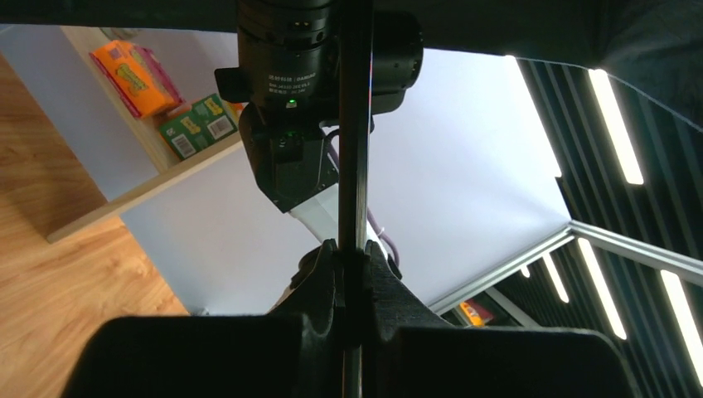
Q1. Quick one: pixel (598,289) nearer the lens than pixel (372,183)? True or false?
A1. False

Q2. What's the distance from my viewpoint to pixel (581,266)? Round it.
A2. 3.25 m

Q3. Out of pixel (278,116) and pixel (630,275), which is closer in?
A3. Pixel (278,116)

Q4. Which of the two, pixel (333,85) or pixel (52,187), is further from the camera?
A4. Pixel (52,187)

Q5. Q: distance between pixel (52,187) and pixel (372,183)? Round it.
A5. 0.61 m

